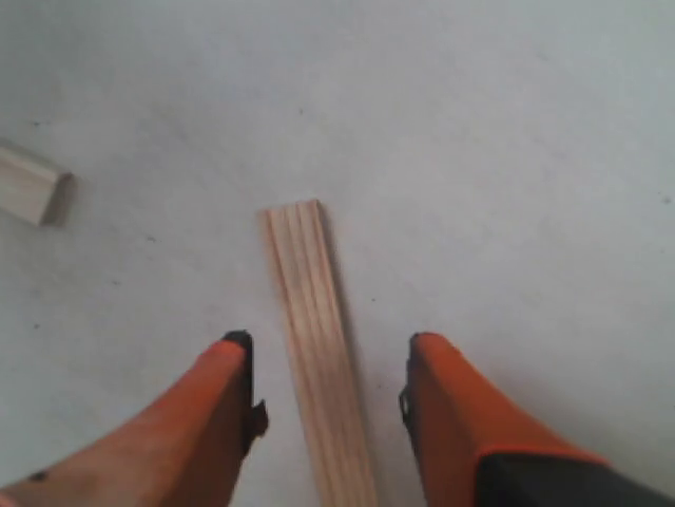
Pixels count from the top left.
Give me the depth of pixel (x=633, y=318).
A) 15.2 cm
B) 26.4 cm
A
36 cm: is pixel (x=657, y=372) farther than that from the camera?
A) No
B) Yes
A
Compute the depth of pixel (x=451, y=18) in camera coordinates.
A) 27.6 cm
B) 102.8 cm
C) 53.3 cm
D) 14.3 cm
D
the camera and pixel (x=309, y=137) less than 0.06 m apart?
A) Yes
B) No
B
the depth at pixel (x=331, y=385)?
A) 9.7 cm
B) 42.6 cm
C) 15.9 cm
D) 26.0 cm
C
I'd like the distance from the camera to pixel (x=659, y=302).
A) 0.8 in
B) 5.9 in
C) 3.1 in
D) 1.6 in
B
